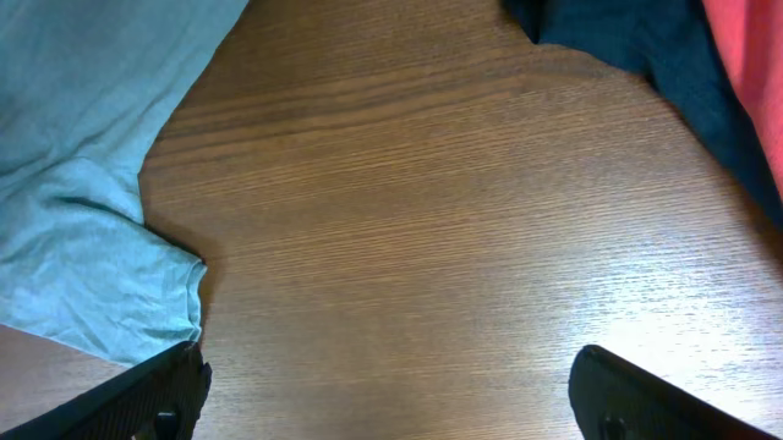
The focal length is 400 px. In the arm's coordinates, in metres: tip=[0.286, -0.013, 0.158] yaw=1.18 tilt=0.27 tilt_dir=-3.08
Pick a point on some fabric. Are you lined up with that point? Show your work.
Fabric: at (104, 60)
Going straight down, the gripper lands at: (421, 224)
Error right in the image ≈ -0.215 m
Error up in the image ≈ 0.108 m
Image right, in the arm's axes = (cos(yaw), sin(yaw)) = (cos(1.18), sin(1.18)) = (0.381, 0.925)
Image up, in the arm's axes = (-sin(yaw), cos(yaw)) = (-0.925, 0.381)
Move = error right × image right + error up × image up = -0.215 × (0.381, 0.925) + 0.108 × (-0.925, 0.381) = (-0.182, -0.158) m
Goal = tip + move = (0.286, -0.013) + (-0.182, -0.158) = (0.104, -0.171) m
Length of the move = √((-0.182)² + (-0.158)²) = 0.241 m
Lined up (within 0.02 m)? 0.241 ≥ 0.02, so no
